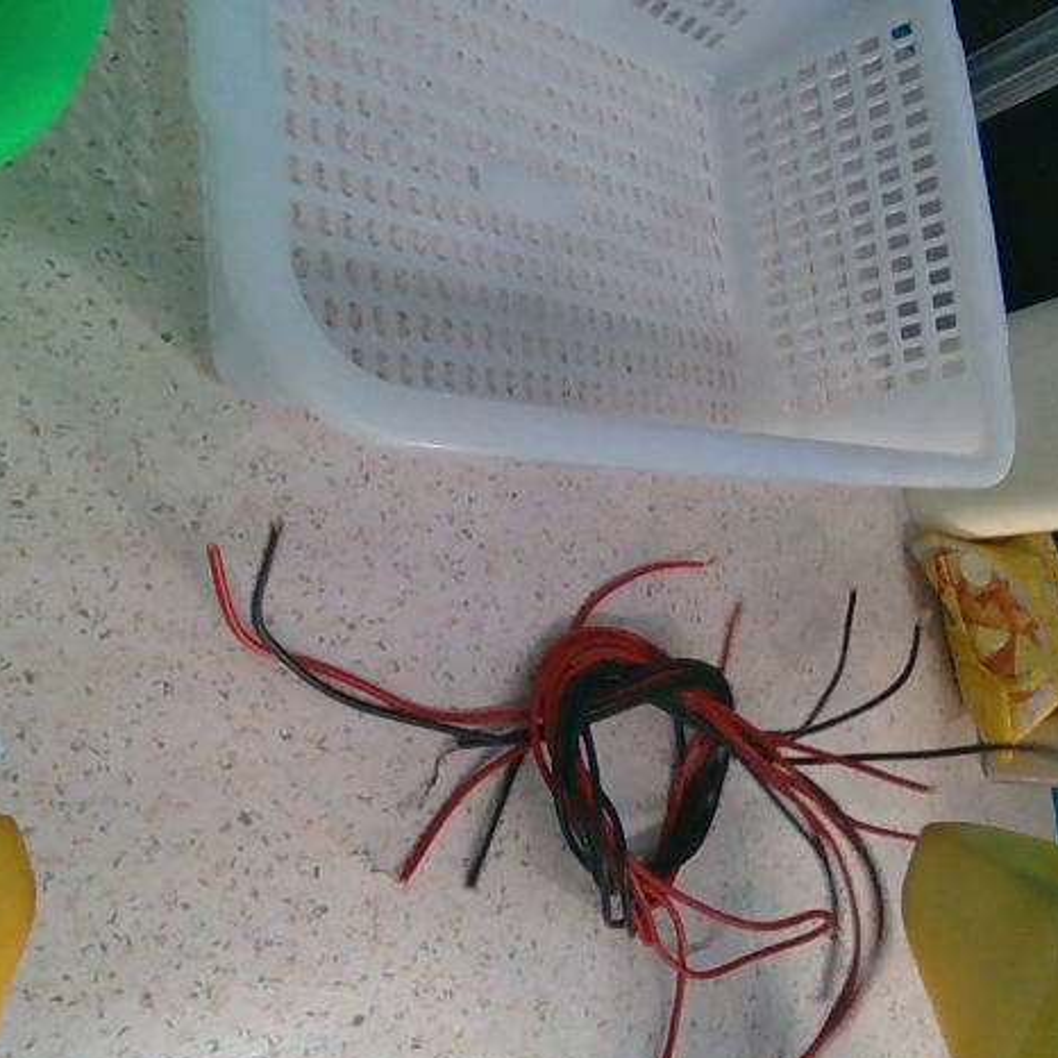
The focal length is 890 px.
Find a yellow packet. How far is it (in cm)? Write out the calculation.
Pixel: (1004, 591)
Opposite edges: (982, 542), (1042, 718)
Size in pixels = sqrt((1042 - 982)^2 + (718 - 542)^2) = 186 px
True size: about 10.3 cm
Depth = focal length * true size / size in pixels = 890 * 10.3 / 186 = 49.3 cm
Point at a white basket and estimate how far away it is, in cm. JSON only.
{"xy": [595, 232], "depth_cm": 37.4}
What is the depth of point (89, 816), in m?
0.231
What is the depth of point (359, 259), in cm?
29.9
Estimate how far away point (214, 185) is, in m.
0.167
